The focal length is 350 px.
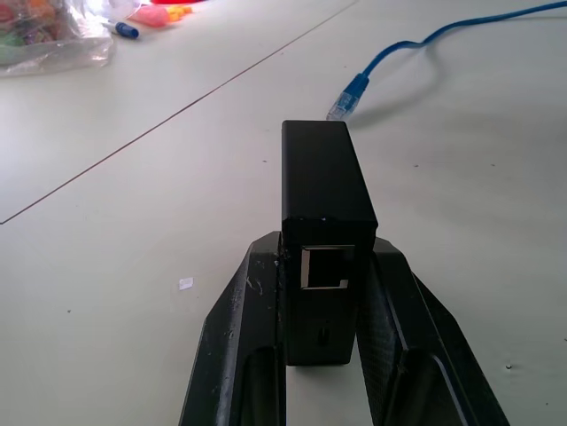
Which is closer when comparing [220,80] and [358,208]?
[358,208]

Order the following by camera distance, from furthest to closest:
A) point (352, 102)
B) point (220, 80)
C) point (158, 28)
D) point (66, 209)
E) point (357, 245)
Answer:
point (158, 28), point (220, 80), point (352, 102), point (66, 209), point (357, 245)

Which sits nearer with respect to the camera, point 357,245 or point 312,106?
point 357,245

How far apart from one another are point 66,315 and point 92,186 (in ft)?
0.28

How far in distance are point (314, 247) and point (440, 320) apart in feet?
0.09

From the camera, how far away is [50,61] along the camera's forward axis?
344 millimetres

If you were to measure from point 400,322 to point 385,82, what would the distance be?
22.2 cm

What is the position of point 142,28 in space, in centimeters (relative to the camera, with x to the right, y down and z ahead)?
(-17.1, -22.5, 41.9)

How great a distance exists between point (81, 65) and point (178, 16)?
0.16m

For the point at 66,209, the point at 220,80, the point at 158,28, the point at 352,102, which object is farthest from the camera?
the point at 158,28

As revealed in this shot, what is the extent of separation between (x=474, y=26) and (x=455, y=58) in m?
0.08

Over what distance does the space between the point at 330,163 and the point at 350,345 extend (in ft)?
0.15

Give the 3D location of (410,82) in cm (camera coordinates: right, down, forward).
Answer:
(8.9, -9.2, 24.3)

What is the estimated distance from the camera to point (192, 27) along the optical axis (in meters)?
0.40

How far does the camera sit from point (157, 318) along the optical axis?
118 mm

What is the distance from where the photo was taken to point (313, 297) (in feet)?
0.27

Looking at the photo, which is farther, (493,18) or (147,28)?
(147,28)

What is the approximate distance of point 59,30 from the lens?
0.36 meters

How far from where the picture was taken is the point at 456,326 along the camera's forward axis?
64mm

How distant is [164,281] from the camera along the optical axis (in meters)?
0.13

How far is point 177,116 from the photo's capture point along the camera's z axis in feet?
0.77

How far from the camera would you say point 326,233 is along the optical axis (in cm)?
7.3

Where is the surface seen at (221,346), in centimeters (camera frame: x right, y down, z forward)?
(-1.1, 2.3, 6.1)
